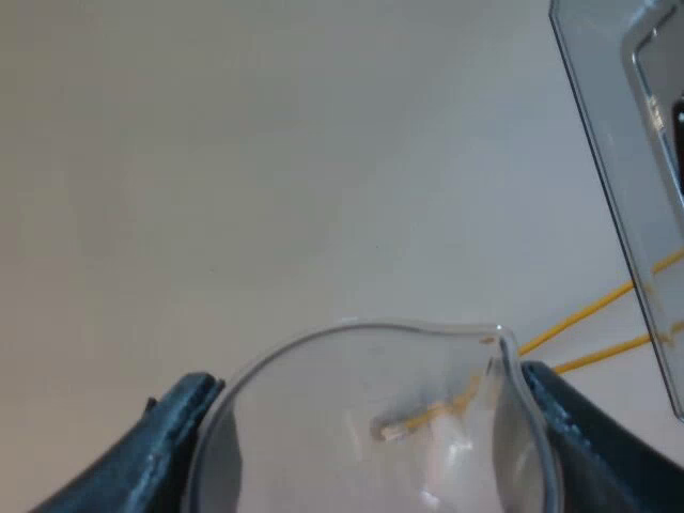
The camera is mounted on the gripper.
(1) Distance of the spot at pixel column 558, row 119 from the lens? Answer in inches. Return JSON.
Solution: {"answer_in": 33.4}
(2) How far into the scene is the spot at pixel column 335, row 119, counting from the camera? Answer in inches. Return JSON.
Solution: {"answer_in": 30.4}
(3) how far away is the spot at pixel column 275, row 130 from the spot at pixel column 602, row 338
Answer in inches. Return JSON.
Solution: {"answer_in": 20.7}
